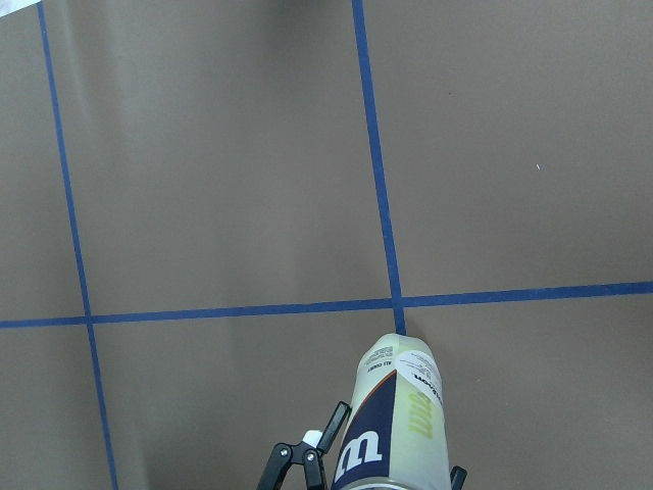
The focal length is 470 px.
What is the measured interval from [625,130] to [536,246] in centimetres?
11.6

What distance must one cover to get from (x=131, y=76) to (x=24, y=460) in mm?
562

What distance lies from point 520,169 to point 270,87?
0.26 metres

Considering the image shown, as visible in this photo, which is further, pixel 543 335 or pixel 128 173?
pixel 128 173

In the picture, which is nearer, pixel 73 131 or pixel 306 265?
pixel 306 265

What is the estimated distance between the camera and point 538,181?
1.329ft

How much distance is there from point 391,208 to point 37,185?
0.47 metres

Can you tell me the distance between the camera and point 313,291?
1.605 ft

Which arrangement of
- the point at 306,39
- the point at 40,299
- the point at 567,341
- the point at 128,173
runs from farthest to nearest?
the point at 40,299 > the point at 128,173 > the point at 306,39 > the point at 567,341

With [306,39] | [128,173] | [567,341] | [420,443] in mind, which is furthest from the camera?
[128,173]

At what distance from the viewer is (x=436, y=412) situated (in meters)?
0.30

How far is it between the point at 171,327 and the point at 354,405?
0.31 m

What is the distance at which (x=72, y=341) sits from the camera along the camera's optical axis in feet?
2.02

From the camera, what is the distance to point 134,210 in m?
0.56

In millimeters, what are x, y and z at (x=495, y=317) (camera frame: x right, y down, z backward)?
(153, 68, -428)

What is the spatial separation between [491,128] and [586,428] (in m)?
0.28

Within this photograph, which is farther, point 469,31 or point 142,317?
point 142,317

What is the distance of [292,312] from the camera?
50.0cm

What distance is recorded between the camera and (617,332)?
0.40m

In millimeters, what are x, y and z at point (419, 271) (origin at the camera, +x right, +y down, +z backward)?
(89, 26, -448)

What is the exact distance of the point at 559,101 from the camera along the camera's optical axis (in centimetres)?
39.3

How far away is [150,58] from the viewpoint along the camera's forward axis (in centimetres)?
53.1

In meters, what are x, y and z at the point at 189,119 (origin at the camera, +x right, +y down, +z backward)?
(-0.152, -0.137, -0.521)
